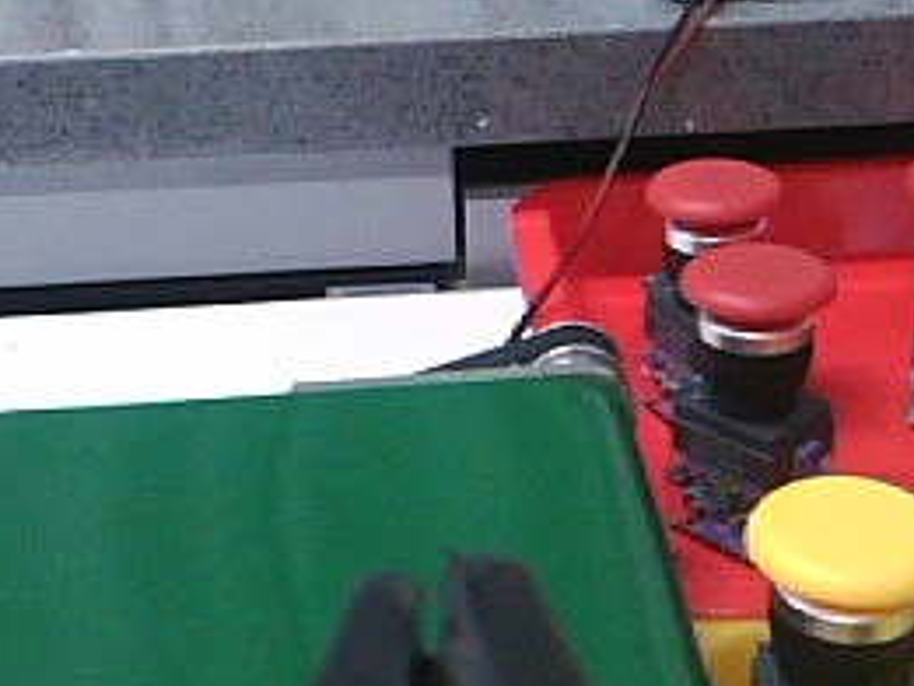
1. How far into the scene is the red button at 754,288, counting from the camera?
Maybe 42.0 cm.
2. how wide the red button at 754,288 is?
The red button at 754,288: about 3.7 cm.
